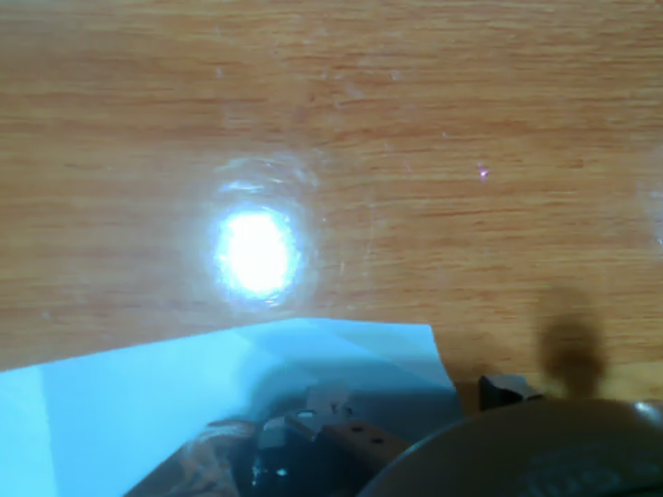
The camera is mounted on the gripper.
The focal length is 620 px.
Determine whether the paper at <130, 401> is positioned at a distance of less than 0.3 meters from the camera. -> yes
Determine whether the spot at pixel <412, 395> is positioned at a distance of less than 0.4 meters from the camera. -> yes
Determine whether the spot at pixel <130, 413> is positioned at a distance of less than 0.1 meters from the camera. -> no
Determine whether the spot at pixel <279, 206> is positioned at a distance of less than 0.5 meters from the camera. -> yes
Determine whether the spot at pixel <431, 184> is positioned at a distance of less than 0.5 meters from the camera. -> yes
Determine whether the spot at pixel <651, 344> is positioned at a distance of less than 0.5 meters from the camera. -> yes
